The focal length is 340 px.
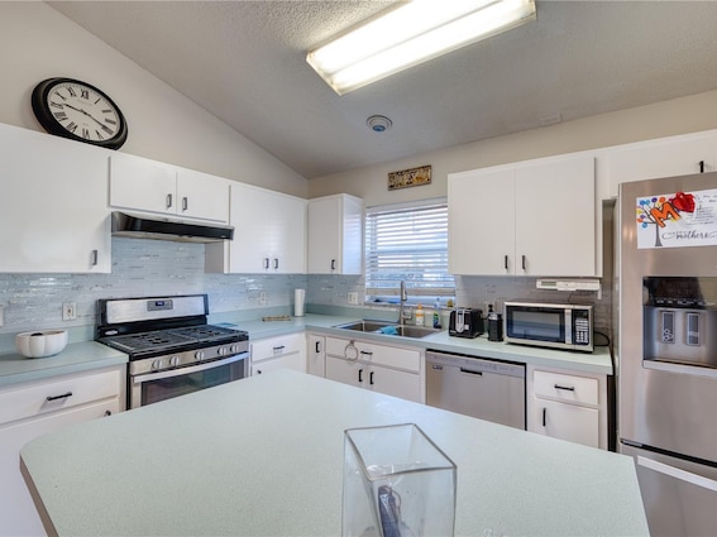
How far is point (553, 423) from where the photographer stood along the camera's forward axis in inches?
77.3

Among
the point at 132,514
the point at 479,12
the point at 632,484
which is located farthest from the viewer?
the point at 479,12

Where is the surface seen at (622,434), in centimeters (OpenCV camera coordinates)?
(128, 80, 168)

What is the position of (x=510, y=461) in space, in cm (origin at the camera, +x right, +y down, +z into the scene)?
(37, 47, 85)

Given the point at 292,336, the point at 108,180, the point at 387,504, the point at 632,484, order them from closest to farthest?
the point at 387,504
the point at 632,484
the point at 108,180
the point at 292,336

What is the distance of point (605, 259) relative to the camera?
7.56 ft

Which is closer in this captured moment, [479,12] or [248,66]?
[479,12]

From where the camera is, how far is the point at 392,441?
0.69m

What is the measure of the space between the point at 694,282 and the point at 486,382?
44.6 inches

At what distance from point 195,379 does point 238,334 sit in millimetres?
417

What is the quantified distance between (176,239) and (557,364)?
274cm

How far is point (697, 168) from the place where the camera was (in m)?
1.84

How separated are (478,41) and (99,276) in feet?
9.13

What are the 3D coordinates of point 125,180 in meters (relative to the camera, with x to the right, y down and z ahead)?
(-1.52, -0.58, 2.23)

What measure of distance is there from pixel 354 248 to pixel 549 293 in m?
1.76

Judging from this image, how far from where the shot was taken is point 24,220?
1.85m

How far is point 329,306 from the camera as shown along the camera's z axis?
3.77 meters

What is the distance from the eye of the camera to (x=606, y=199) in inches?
81.7

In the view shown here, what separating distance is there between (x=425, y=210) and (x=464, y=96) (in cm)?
106

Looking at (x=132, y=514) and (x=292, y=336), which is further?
(x=292, y=336)

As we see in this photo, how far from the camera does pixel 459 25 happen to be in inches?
69.1

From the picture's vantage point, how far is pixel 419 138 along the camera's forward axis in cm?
291

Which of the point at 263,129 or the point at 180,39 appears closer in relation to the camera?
the point at 180,39
